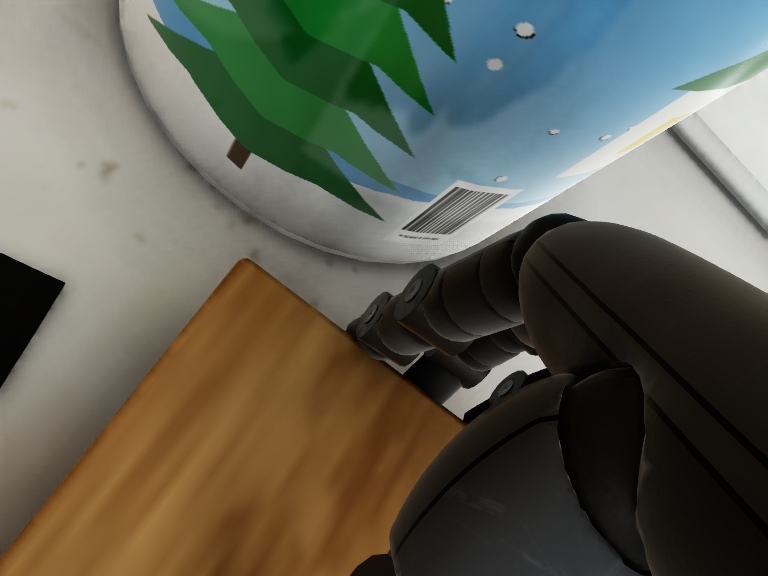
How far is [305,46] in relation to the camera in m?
0.184

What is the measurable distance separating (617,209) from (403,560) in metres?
0.305

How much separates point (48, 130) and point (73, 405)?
9.3 cm

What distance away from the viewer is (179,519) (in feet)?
0.543

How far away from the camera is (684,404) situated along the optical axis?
0.074m

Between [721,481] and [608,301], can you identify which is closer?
[721,481]

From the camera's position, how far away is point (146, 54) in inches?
9.45

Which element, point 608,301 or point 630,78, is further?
point 630,78

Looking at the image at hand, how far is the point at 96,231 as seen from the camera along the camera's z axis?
0.230 meters

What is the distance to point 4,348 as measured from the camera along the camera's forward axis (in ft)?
0.666

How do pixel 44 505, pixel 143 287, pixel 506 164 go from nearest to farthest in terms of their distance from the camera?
pixel 44 505, pixel 506 164, pixel 143 287

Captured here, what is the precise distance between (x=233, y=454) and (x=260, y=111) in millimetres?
101

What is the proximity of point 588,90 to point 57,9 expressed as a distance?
0.192 metres

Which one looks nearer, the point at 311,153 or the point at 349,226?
the point at 311,153

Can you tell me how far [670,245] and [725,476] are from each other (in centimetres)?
5.1

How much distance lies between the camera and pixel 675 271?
0.317ft

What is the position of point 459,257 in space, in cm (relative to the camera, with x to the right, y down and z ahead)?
(3.2, -1.3, 30.1)

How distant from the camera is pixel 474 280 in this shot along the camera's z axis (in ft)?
0.495

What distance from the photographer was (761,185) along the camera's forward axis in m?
0.405

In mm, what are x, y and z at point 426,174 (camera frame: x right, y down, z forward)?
(13, -34, 214)

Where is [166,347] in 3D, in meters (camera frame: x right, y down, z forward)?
(-0.070, 0.019, 0.227)

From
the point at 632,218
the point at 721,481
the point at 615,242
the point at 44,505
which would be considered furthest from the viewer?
the point at 632,218

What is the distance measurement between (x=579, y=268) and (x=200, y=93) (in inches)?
6.18
